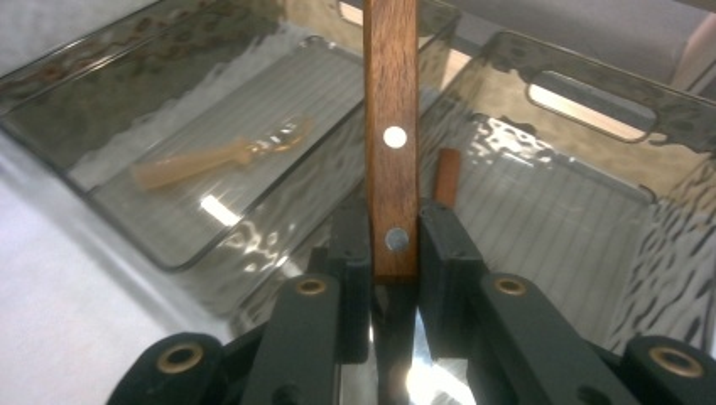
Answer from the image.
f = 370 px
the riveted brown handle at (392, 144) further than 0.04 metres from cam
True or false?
True.
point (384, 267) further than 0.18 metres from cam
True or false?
False.
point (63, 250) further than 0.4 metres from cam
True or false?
False.
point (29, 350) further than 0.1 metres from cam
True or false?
True.
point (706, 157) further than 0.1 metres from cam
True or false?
True.
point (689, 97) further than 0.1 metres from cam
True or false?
True.
